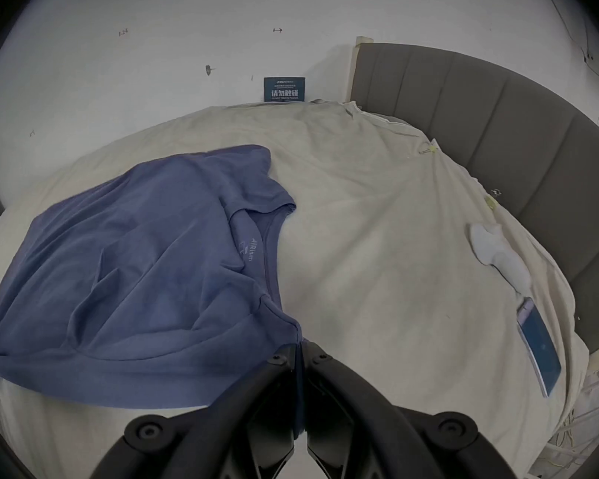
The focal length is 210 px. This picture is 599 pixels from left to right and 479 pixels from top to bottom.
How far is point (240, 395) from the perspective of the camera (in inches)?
2.25

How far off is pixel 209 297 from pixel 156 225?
0.409 ft

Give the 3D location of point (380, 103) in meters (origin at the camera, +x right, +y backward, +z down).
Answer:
(0.272, -0.591, -0.466)

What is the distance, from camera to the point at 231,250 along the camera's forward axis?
20.3 centimetres

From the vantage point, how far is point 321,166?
333 millimetres

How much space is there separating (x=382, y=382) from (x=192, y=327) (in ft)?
0.554

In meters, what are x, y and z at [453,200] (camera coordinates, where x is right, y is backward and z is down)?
(0.260, -0.293, -0.071)

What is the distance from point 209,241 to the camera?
0.209 meters

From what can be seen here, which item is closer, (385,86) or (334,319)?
(334,319)

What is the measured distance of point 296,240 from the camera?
22.9cm

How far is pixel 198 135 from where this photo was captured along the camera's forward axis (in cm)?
45.2

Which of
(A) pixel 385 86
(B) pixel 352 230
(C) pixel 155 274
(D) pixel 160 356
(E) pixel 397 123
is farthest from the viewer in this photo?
(A) pixel 385 86

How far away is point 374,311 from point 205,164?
0.302 meters

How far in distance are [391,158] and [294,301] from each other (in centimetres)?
34.3

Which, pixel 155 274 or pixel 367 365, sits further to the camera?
pixel 155 274

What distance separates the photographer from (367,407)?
0.049 metres

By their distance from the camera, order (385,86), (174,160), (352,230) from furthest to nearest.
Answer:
(385,86)
(174,160)
(352,230)

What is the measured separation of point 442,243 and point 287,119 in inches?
19.38

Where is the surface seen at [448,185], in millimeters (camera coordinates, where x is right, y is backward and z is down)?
(274, -319, -105)

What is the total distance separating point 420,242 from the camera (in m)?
0.234

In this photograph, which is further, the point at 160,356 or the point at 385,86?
the point at 385,86

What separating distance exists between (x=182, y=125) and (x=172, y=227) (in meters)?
0.539

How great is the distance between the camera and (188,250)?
200 millimetres
